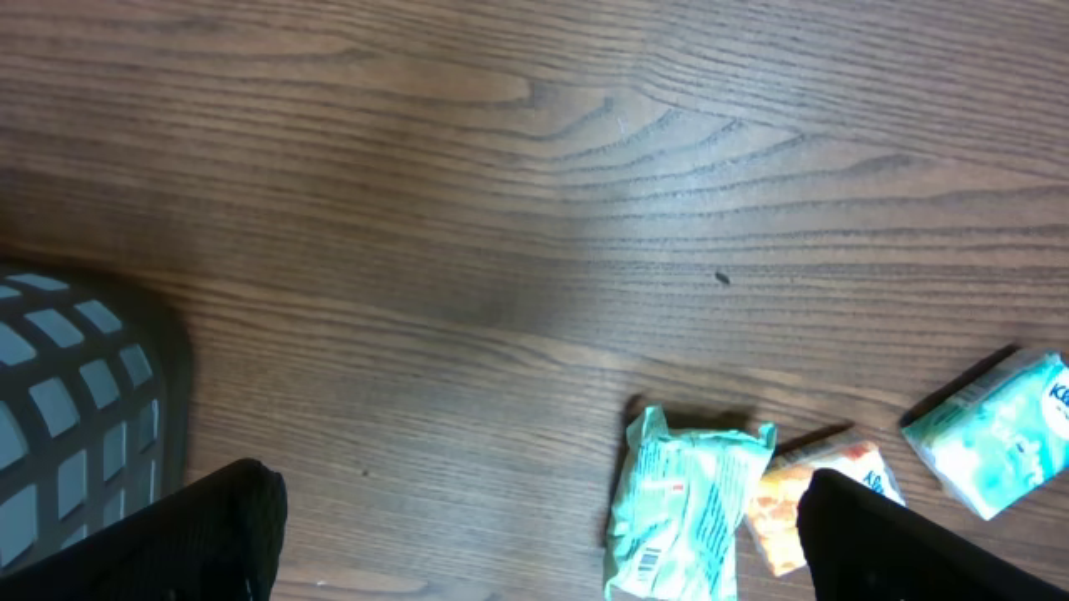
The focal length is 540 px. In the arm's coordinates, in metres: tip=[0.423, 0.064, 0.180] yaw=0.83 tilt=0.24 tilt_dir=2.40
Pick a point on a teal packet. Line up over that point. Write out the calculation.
Teal packet: at (692, 468)
Going straight down, the gripper lands at: (535, 292)
Gap right in the picture ≈ 0.078 m
Gap up in the picture ≈ -0.083 m
Picture right, in the arm's axes = (cos(yaw), sin(yaw)) = (cos(0.83), sin(0.83)) = (0.675, 0.738)
Picture up, in the arm's axes = (-sin(yaw), cos(yaw)) = (-0.738, 0.675)
Move = gap right × picture right + gap up × picture up = 0.078 × (0.675, 0.738) + (-0.083) × (-0.738, 0.675) = (0.114, 0.002) m
Target = tip + move = (0.423, 0.064) + (0.114, 0.002) = (0.537, 0.066) m
Length of the move = √(0.114² + 0.002²) = 0.114 m
Lined up to begin with (within 0.02 m)? 0.114 ≥ 0.02, so no
